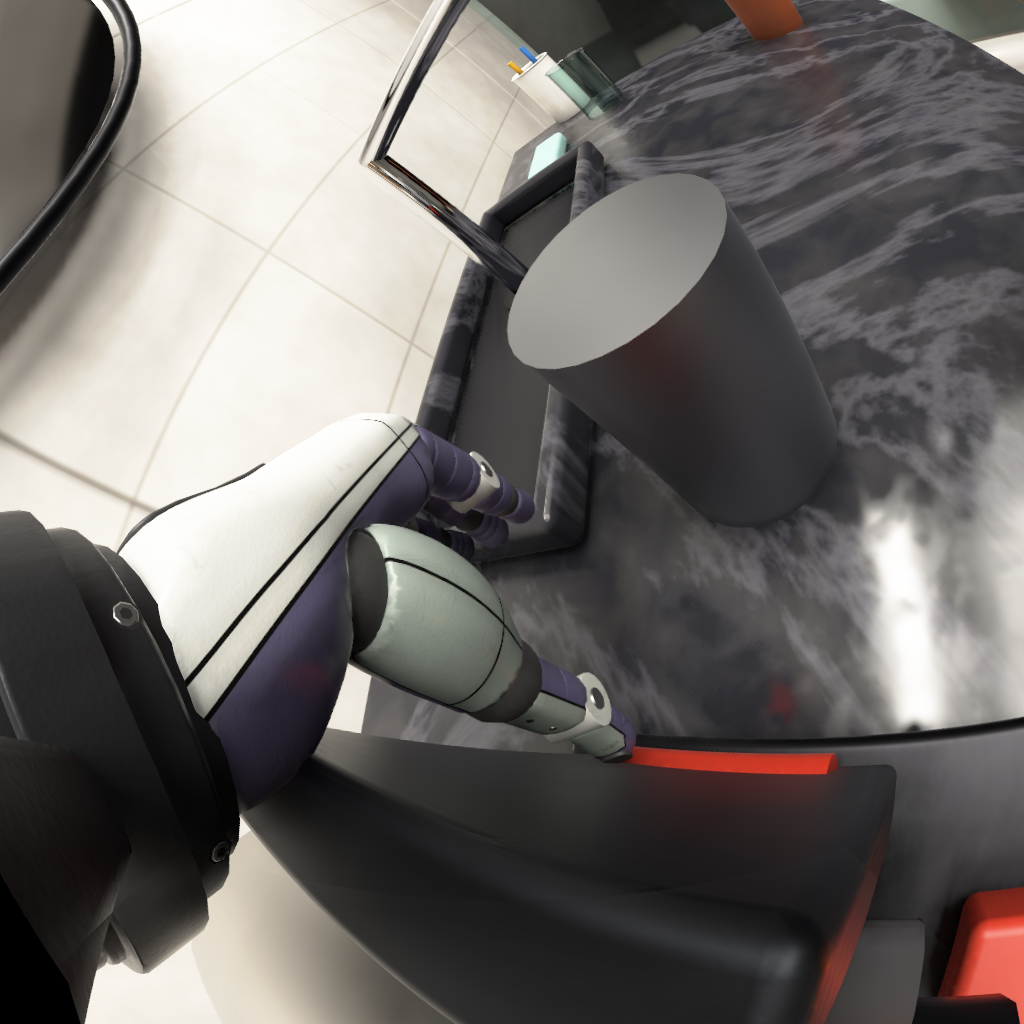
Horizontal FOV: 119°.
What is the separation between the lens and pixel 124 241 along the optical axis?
34.3 cm

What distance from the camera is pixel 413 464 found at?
0.11 meters

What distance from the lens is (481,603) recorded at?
9.3 centimetres

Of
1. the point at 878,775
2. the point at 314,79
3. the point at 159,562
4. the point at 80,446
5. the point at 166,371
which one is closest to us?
the point at 159,562

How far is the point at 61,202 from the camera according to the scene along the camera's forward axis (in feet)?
0.76

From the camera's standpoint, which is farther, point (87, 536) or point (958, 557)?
point (87, 536)

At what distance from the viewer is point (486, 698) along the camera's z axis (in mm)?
100

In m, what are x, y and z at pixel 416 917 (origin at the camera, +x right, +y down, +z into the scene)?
(-0.009, 0.039, 0.036)

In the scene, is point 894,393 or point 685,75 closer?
point 894,393

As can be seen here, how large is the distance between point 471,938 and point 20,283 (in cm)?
56.9

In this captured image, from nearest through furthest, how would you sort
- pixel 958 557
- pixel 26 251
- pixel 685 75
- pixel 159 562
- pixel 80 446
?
pixel 159 562
pixel 958 557
pixel 26 251
pixel 80 446
pixel 685 75

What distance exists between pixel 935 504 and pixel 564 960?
21.3 centimetres

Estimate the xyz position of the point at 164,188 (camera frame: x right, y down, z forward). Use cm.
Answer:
(-39.0, -36.3, 37.4)

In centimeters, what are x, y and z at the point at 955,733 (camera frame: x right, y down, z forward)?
(14.1, 7.0, 10.1)

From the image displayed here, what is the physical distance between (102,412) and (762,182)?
0.58 metres

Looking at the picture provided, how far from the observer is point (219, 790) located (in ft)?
0.15

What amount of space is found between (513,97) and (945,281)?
4.244 feet

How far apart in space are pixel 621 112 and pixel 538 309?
0.60 meters

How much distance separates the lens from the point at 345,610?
0.07 metres

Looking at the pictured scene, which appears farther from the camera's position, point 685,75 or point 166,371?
point 685,75

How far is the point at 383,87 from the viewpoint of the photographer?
650 millimetres

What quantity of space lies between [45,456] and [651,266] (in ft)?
1.51

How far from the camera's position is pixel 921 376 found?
167 millimetres
